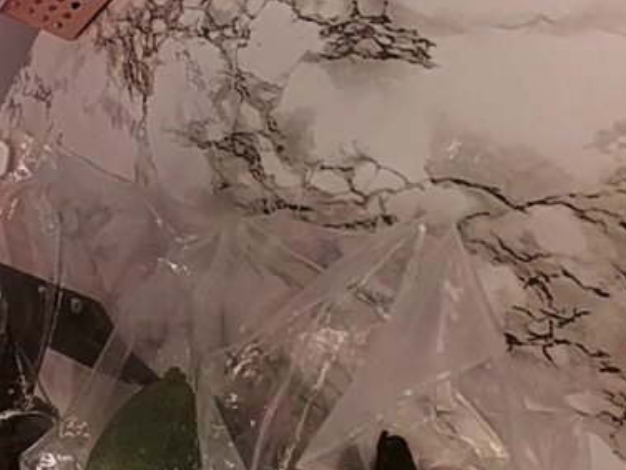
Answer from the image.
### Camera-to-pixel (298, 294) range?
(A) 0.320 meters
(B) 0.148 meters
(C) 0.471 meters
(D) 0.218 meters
D

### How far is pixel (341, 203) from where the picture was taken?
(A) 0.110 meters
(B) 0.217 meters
B

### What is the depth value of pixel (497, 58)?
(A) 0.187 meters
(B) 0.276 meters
A

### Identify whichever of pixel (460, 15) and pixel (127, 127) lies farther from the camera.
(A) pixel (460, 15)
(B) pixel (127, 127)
B

